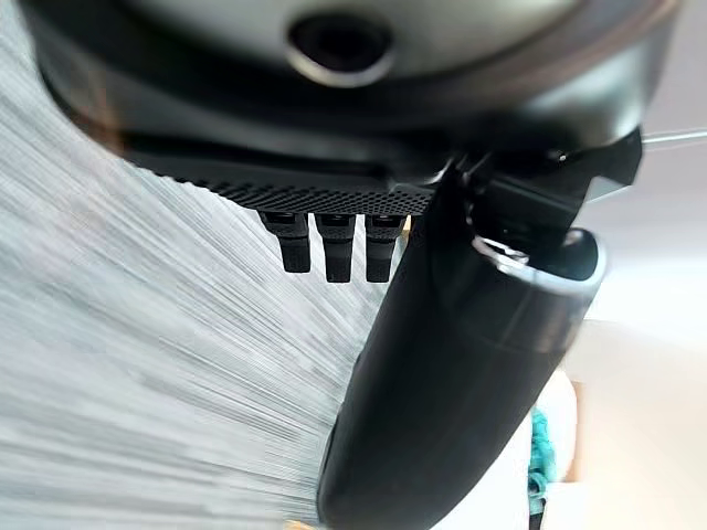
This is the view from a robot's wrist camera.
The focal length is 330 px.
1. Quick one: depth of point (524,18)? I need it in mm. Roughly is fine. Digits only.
40
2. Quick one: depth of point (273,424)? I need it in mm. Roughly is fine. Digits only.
818
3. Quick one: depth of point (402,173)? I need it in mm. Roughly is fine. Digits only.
61
